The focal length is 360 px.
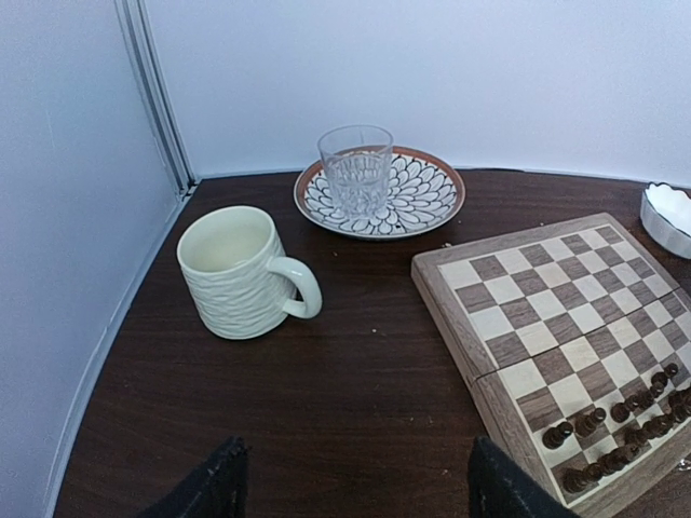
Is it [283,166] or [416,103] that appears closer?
[416,103]

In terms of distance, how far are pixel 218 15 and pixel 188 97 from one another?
13.9 centimetres

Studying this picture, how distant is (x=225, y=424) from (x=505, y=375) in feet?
0.744

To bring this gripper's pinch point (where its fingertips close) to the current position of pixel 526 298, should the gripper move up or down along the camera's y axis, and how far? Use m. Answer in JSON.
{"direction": "up", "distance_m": 0.027}

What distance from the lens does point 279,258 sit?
291mm

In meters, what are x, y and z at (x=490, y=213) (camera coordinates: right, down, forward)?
(0.174, -0.073, 0.441)

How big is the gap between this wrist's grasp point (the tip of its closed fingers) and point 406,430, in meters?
0.183

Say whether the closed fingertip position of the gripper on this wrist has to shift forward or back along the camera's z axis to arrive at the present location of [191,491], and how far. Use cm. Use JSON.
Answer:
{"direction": "back", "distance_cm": 3.0}

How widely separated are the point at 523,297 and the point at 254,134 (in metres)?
0.448

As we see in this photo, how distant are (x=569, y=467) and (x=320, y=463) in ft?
0.596

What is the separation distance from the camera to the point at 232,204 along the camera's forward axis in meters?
0.487

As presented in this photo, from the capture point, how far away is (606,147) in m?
0.497

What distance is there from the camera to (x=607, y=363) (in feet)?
0.830

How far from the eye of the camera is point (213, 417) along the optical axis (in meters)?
0.270

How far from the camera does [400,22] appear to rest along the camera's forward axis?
403 millimetres

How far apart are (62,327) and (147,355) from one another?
10.8cm

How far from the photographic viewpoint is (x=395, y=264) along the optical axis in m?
0.385

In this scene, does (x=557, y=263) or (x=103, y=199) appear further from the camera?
(x=103, y=199)

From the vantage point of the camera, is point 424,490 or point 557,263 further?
point 557,263

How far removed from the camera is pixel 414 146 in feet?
1.748

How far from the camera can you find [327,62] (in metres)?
0.448

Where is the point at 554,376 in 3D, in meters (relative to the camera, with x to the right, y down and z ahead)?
(0.158, 0.084, 0.252)

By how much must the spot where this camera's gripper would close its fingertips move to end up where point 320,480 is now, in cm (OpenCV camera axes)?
(-2.7, 10.0, 14.0)

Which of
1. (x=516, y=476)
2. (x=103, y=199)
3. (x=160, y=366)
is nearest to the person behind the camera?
(x=516, y=476)

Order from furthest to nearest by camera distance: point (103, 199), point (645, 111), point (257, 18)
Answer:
point (645, 111), point (257, 18), point (103, 199)

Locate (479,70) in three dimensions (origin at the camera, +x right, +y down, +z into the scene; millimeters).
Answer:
(176, -282, 442)

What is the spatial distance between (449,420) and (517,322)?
103 mm
